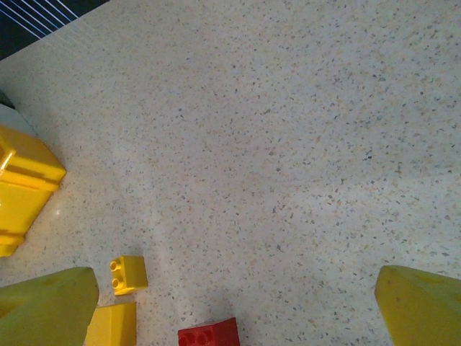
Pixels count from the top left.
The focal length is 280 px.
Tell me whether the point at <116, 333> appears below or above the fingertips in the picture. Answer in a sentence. In the picture, the point at <116, 333> is below the fingertips.
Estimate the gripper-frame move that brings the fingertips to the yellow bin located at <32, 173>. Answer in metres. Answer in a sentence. The TCP reaches the yellow bin located at <32, 173> after a tool-frame translation of 0.255 m left, 0.082 m down and 0.250 m forward.
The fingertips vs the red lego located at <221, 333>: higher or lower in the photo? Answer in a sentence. In the photo, the fingertips appear higher than the red lego located at <221, 333>.
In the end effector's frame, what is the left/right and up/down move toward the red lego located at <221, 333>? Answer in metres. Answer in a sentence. The sideways and vertical offset from the gripper's axis to the red lego located at <221, 333> is 0.009 m left and 0.124 m down.
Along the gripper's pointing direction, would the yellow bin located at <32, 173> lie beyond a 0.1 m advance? Yes.
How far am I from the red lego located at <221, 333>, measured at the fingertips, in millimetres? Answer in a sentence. The red lego located at <221, 333> sits 141 mm from the gripper's fingertips.
